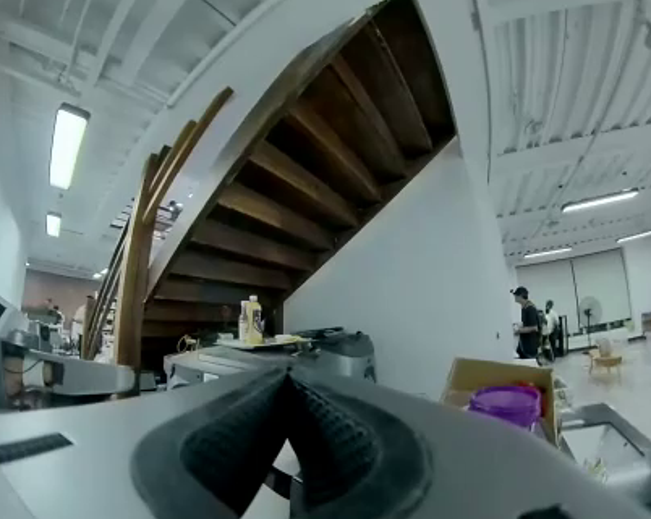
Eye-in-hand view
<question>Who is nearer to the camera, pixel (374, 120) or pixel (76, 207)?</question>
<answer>pixel (374, 120)</answer>
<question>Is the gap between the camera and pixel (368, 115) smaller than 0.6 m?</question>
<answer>nope</answer>
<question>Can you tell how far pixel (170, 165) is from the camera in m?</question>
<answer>1.28 m</answer>
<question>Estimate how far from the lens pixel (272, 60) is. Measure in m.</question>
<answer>0.97 m</answer>
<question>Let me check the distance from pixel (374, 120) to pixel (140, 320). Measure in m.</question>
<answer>1.93 m</answer>
